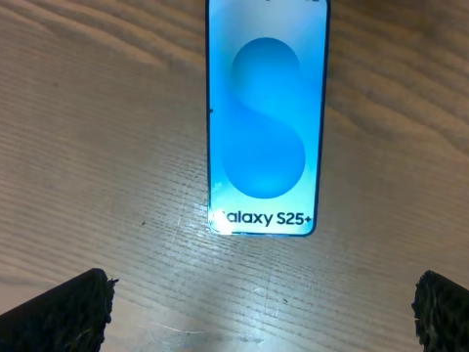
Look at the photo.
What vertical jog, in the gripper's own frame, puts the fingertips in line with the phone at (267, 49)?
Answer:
2.2 inches up
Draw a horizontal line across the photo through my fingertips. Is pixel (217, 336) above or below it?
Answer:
Below
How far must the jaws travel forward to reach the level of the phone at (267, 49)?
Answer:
5.4 inches
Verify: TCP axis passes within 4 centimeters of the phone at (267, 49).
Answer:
No
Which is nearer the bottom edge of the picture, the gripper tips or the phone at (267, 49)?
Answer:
The gripper tips
